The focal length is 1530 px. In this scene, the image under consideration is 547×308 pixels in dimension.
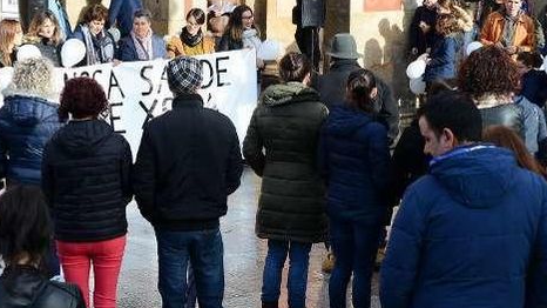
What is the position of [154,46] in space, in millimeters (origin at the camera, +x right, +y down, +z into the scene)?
(-1105, -996, 14152)

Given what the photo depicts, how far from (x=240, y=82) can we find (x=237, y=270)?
10.8 ft

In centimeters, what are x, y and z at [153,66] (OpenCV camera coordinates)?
(-100, -72, 1265)

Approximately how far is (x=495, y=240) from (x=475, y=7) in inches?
600

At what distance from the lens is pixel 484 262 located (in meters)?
5.59

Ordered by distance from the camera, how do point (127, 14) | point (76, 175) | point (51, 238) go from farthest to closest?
point (127, 14) → point (76, 175) → point (51, 238)

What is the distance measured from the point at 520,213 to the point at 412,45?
12818mm

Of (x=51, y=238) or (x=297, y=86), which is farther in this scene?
(x=297, y=86)

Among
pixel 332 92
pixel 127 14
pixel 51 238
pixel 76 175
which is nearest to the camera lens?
pixel 51 238

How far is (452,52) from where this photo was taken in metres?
14.4

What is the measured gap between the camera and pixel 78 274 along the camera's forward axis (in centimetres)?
805

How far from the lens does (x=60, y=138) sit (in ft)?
25.7

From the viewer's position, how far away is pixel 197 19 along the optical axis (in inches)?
566

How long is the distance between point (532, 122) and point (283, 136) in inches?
56.2

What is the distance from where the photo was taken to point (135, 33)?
14.1 meters

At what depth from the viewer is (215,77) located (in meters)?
13.5

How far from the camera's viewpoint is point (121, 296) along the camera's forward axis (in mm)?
10039

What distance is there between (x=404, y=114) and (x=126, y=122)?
616 cm

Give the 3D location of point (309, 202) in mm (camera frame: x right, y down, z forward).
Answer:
(210, 285, 8937)

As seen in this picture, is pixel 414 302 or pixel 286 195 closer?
pixel 414 302

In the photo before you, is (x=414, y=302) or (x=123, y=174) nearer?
(x=414, y=302)

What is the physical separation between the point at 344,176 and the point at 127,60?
232 inches

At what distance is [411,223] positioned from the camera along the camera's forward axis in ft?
18.2
